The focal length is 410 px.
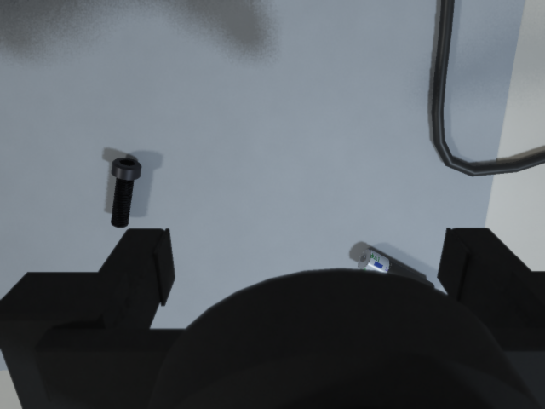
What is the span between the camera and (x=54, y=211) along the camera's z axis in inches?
9.74

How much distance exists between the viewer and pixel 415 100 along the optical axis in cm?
22.1

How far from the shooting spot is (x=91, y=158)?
0.766ft

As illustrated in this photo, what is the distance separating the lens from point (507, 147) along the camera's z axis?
9.20 inches

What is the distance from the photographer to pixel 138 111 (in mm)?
222

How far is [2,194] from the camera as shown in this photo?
24.3 cm

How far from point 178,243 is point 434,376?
0.736 feet

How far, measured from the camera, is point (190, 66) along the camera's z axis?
0.213 meters

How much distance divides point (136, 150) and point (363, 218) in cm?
13.9

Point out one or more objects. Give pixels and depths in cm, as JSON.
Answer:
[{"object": "battery", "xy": [387, 266], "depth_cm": 25.1}, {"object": "bolt", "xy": [123, 189], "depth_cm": 22.9}]

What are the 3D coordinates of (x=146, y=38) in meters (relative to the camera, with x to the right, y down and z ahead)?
(-0.064, -0.083, 0.207)

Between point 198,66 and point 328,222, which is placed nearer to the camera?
point 198,66

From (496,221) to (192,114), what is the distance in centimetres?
19.3

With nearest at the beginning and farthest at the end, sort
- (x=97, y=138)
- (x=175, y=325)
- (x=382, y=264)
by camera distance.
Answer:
1. (x=97, y=138)
2. (x=382, y=264)
3. (x=175, y=325)

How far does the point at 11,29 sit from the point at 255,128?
0.429 feet

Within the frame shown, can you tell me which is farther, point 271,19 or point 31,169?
point 31,169

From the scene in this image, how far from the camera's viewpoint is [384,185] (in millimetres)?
242

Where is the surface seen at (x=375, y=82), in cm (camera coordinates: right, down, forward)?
(5.4, -6.4, 21.7)
